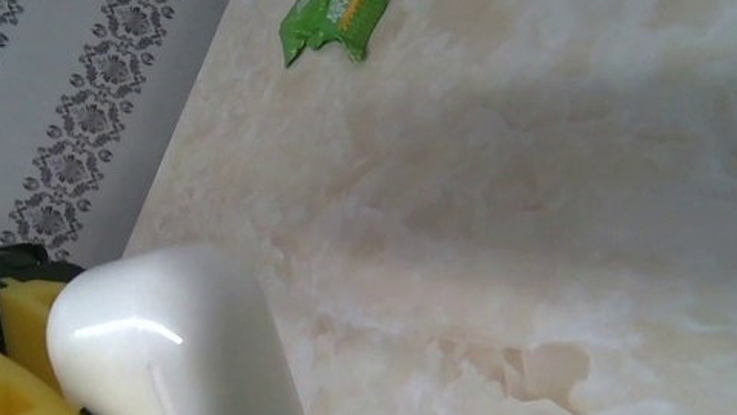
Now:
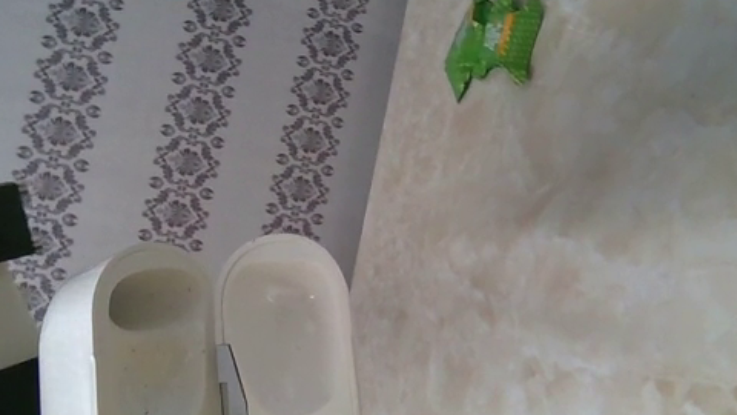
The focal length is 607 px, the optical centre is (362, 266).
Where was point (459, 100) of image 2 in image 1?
[288, 65]
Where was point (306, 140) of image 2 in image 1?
[108, 68]
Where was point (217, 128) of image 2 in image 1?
[2, 23]
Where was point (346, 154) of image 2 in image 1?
[151, 94]
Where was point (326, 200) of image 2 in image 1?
[119, 138]
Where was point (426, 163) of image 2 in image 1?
[241, 120]
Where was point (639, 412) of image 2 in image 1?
[420, 368]
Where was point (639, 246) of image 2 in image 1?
[442, 224]
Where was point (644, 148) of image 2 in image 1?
[460, 140]
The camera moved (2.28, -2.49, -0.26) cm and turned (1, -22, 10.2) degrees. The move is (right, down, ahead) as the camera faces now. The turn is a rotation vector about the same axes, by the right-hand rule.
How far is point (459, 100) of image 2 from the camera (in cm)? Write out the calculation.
Match in image 1: (288, 65)
Lens distortion: small
Corrected for the turn = (288, 65) rotated by (-1, 22, -10.2) degrees = (489, 69)
Disparity in y = 69 - 100 = -31 px
Pixels from centre = 69 - 266 = -197 px
Depth = (focal length * move down - pixels from centre * move ahead) / disparity = (607 * (-2.49) - (-197) * (-0.26)) / (-31) = (-1511.43 - 51.22) / (-31) = -1562.65 / (-31) = 50.4 cm
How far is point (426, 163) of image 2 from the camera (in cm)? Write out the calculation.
Match in image 1: (241, 120)
Lens distortion: small
Corrected for the turn = (241, 120) rotated by (-1, 22, -10.2) degrees = (453, 135)
Disparity in y = 135 - 163 = -28 px
Pixels from centre = 135 - 266 = -131 px
Depth = (focal length * move down - pixels from centre * move ahead) / disparity = (607 * (-2.49) - (-131) * (-0.26)) / (-28) = (-1511.43 - 34.06) / (-28) = -1545.49 / (-28) = 55.2 cm
